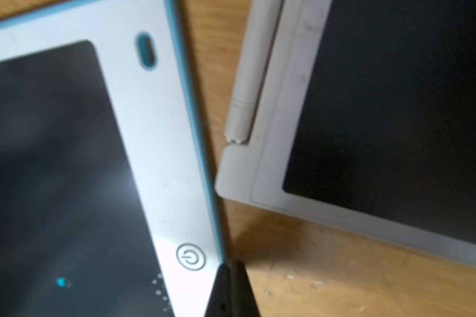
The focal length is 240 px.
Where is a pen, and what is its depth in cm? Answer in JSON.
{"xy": [259, 36], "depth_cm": 7.1}
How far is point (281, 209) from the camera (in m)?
0.085
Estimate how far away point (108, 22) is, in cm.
7.8
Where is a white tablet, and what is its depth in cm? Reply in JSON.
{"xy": [278, 163], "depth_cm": 8.0}
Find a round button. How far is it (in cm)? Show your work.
Position in the image: (190, 256)
Endpoints: (179, 245), (202, 268)
Apparent span = √((202 - 179)² + (268 - 245)²) = 33 px
Actual span ≈ 1.3 cm
Depth = focal length × actual span / apparent span = 240 × 1.3 / 33 = 9.5 cm
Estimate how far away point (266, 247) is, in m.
0.094
